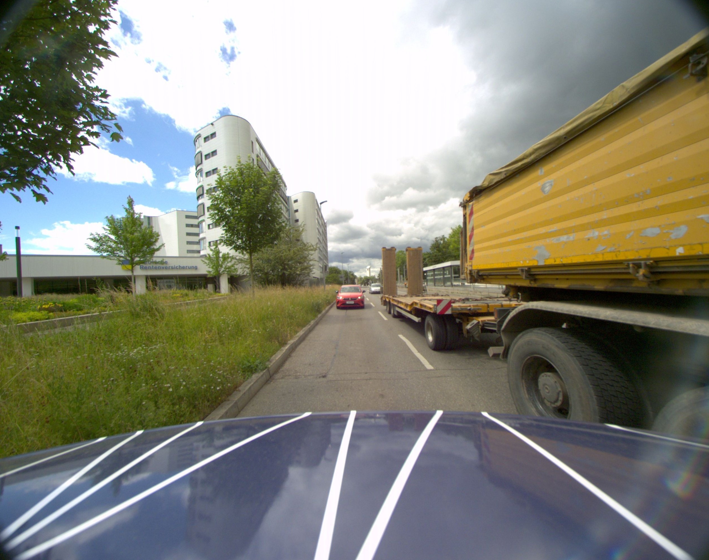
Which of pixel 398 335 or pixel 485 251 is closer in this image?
pixel 485 251

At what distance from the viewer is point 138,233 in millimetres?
16741

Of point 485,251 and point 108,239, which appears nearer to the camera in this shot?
point 485,251

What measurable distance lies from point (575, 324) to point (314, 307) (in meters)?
10.3

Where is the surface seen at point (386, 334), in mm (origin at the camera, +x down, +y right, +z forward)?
(1740, 1020, 8083)

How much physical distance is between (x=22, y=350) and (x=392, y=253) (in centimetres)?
1291

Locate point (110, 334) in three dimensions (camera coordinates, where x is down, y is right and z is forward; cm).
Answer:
(109, -489, 510)

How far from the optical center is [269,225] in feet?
36.1

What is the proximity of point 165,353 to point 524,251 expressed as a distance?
5.58m

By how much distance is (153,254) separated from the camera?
16022 mm

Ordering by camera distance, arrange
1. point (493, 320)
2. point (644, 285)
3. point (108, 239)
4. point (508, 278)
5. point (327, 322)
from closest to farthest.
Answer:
point (644, 285), point (508, 278), point (493, 320), point (327, 322), point (108, 239)

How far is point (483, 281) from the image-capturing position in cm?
303

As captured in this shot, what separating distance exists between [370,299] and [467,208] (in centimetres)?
2127

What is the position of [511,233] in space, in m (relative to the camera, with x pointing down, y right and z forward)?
(-0.45, 1.54, 2.51)

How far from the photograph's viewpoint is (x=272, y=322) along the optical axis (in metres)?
7.48

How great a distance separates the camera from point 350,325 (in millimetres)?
10135

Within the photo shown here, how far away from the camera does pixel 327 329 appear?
9.21 m

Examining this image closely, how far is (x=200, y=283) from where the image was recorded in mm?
42326

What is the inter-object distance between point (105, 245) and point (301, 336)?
15434mm

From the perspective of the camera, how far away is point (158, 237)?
1667 cm

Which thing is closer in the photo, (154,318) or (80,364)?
(80,364)

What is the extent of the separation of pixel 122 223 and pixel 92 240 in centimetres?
178

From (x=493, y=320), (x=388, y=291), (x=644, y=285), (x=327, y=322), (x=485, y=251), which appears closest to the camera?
(x=644, y=285)
